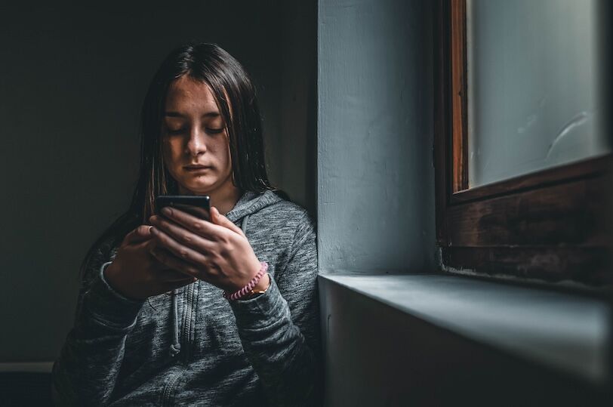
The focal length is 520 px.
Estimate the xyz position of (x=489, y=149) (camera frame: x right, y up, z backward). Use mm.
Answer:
(223, 65, -633)

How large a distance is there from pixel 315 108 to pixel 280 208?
20 cm

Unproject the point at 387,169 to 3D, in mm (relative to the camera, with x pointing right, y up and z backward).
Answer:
(132, 55, -844)

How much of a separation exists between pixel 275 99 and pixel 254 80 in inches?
4.3

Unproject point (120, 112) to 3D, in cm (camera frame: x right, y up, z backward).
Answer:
(-76, 37, -212)

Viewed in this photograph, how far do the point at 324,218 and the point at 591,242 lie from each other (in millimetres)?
497

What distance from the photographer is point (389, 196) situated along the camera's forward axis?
0.84 metres

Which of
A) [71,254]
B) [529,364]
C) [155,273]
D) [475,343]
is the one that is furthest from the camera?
[71,254]

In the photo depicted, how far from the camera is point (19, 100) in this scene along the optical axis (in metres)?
2.11

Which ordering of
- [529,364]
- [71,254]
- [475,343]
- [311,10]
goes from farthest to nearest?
[71,254] > [311,10] > [475,343] > [529,364]

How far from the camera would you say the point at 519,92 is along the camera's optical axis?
55 centimetres

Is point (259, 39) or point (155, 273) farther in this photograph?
point (259, 39)

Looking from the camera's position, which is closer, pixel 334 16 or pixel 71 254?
pixel 334 16

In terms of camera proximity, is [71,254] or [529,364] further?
[71,254]

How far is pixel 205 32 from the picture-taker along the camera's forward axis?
2119 mm

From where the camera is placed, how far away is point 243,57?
83.1 inches

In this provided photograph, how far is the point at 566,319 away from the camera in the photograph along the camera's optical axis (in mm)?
284

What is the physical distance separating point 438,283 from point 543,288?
16cm

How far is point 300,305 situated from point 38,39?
186 centimetres

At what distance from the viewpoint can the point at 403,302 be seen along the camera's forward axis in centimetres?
43

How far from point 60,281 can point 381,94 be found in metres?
1.73

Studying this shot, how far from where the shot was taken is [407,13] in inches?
33.6

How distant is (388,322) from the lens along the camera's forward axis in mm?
441
